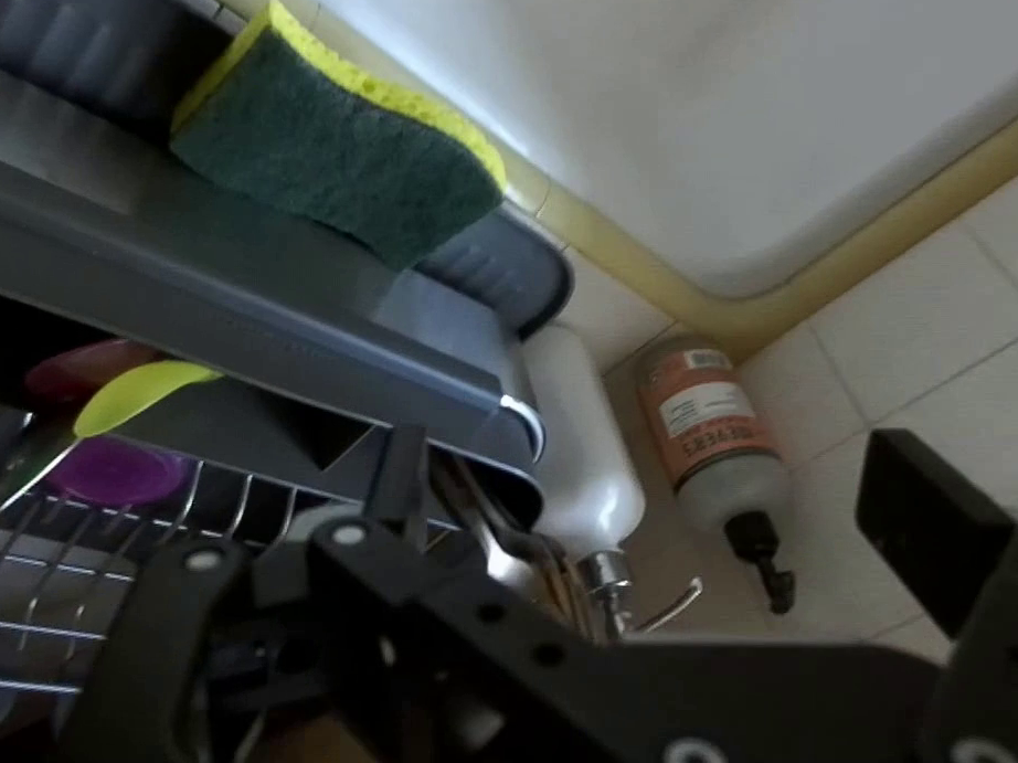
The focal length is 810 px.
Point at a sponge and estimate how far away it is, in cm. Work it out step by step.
Location: (307, 135)
Opposite edges: (208, 68), (463, 226)
Size in pixels = √((463 − 208)² + (226 − 68)²) = 300 px
True size ≈ 11.5 cm
Distance from the camera = focal length × true size ÷ size in pixels = 810 × 11.5 ÷ 300 = 31.1 cm
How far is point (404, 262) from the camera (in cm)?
36.9
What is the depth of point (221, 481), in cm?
48.1
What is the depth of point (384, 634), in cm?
9.9
